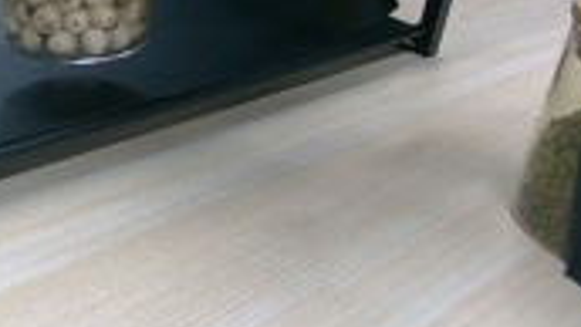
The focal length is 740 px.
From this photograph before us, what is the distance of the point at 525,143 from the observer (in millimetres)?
362

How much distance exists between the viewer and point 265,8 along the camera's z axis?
1.479 feet

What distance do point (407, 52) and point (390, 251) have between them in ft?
0.668

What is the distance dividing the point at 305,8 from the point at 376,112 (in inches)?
4.90

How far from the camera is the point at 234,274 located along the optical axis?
0.241 m

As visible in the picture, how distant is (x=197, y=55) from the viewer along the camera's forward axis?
0.371 metres

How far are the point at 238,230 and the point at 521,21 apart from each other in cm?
34.3

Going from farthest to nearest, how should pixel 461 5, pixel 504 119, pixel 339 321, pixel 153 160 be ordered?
pixel 461 5 → pixel 504 119 → pixel 153 160 → pixel 339 321

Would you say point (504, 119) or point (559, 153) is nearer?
point (559, 153)

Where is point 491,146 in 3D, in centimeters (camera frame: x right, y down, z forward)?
(8.9, -0.9, 35.4)

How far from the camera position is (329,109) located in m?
0.362

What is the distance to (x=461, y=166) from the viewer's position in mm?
332

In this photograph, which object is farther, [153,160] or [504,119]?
[504,119]

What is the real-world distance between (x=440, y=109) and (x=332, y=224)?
13.0 cm

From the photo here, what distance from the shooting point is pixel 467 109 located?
15.25 inches

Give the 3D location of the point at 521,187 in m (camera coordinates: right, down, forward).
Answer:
(0.084, 0.008, 0.297)

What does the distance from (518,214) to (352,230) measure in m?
0.067

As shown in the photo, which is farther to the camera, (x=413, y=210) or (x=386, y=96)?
(x=386, y=96)

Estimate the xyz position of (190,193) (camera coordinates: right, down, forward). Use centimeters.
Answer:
(-3.8, 1.1, 27.7)

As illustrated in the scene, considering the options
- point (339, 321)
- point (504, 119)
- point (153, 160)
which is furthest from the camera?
point (504, 119)

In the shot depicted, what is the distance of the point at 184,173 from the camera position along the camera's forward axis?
0.289 metres

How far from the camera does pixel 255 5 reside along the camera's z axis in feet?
1.484

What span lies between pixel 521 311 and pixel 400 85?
0.562ft
